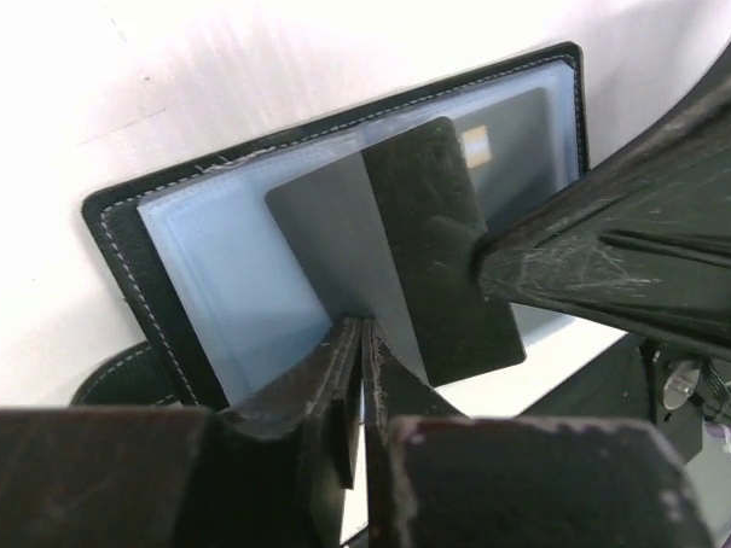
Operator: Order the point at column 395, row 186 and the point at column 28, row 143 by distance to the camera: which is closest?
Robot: The point at column 28, row 143 sits closer.
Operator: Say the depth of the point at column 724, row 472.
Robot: Close to 0.333 m.
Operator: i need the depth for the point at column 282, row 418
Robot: Approximately 0.072 m.
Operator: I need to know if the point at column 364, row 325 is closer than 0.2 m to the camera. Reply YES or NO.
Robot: YES
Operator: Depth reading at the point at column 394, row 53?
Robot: Maybe 0.134 m.
